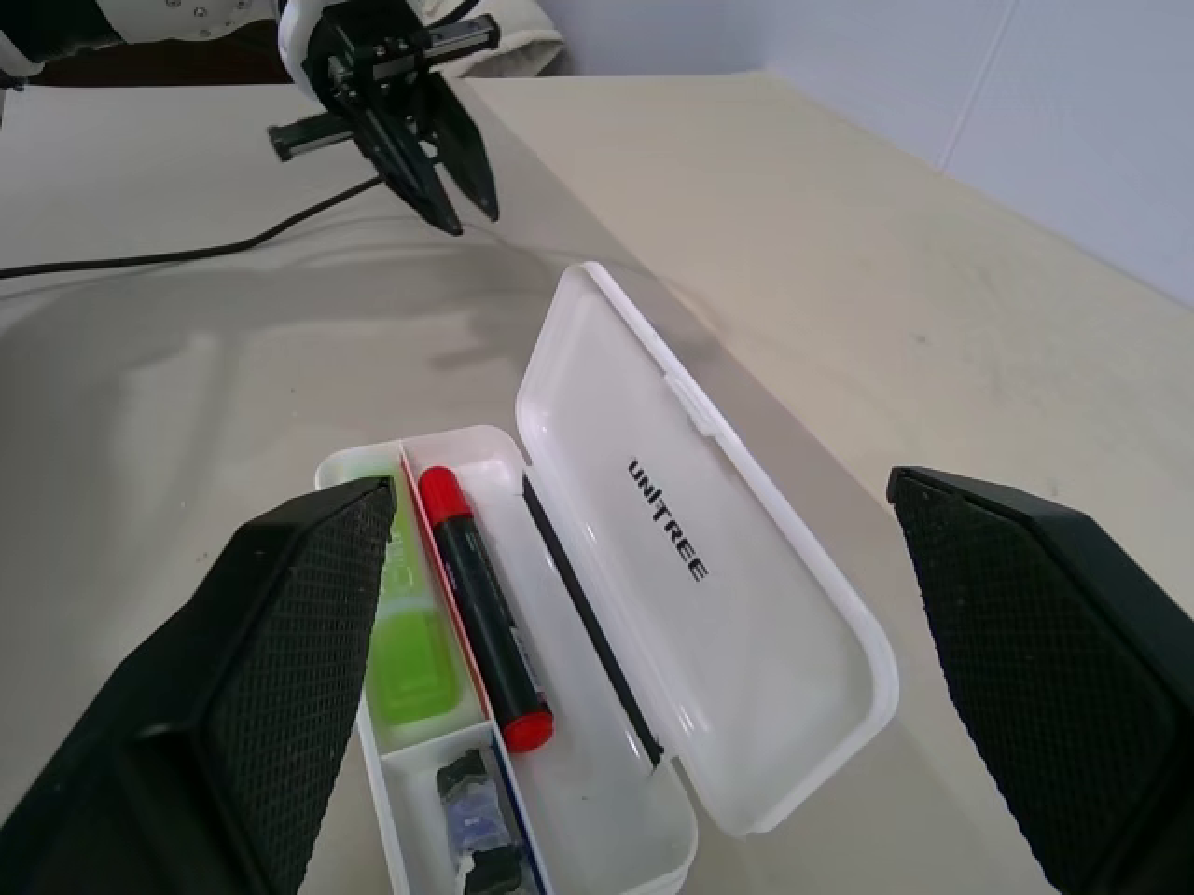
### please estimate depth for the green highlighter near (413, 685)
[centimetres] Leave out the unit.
25.2

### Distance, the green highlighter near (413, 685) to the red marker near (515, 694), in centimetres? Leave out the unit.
3.7

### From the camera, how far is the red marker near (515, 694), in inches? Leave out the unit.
9.7

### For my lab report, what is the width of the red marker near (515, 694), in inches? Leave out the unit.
0.7

